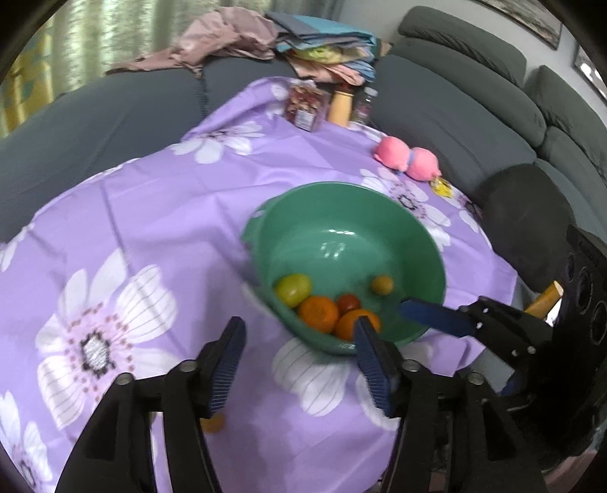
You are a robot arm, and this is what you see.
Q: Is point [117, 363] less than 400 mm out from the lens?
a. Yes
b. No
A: a
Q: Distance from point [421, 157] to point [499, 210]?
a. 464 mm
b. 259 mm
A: b
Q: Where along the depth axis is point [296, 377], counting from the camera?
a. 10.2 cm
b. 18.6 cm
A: b
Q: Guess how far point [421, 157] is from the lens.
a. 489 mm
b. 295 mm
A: a
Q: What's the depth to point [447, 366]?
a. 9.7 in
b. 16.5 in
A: a
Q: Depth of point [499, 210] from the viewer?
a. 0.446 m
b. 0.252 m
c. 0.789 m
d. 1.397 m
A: a
